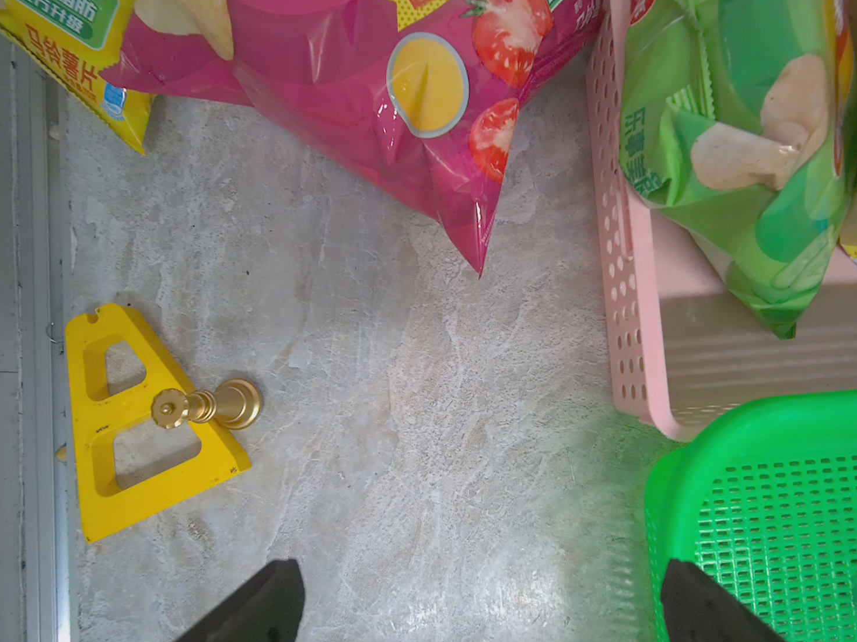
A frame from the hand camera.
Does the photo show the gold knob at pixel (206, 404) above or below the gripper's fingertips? above
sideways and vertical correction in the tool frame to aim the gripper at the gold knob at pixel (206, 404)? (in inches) 6.0 inches to the left; 1.3 inches down
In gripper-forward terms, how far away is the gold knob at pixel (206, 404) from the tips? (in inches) 4.5 inches
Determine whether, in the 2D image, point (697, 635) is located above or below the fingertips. below
